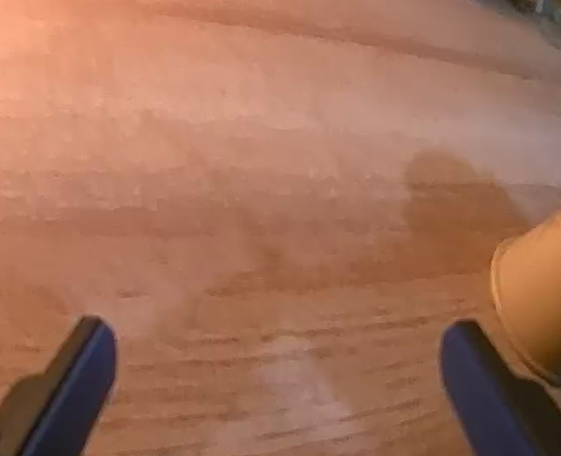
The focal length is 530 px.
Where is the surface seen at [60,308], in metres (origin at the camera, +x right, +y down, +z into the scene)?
(-0.063, 0.024, 0.141)

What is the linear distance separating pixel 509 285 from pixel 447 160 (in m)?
0.07

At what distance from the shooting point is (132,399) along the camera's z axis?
5.34 inches

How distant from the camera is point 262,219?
0.612ft

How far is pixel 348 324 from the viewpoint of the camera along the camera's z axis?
0.18m

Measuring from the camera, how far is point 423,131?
0.833 ft

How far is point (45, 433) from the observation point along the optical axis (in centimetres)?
7.9

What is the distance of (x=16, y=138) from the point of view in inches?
6.45

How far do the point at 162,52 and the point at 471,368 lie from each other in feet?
0.59

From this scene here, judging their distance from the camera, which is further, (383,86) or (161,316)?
(383,86)

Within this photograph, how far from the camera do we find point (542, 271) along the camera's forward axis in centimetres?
18.8

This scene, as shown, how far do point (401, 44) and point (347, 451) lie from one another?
235mm

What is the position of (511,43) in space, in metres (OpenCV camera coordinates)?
(0.184, -0.143, 0.369)

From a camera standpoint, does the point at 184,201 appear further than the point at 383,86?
No

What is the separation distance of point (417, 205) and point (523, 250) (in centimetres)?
5.0

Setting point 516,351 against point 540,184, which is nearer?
point 516,351

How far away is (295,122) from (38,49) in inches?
4.43

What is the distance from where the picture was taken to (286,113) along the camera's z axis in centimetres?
22.2

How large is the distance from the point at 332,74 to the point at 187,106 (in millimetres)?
83

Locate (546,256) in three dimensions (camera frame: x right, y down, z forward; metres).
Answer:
(0.104, 0.012, 0.188)

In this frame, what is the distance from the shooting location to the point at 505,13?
1.321 ft

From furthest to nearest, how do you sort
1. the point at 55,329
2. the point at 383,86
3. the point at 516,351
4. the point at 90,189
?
the point at 383,86
the point at 516,351
the point at 90,189
the point at 55,329

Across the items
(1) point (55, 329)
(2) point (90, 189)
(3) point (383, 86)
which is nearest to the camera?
(1) point (55, 329)
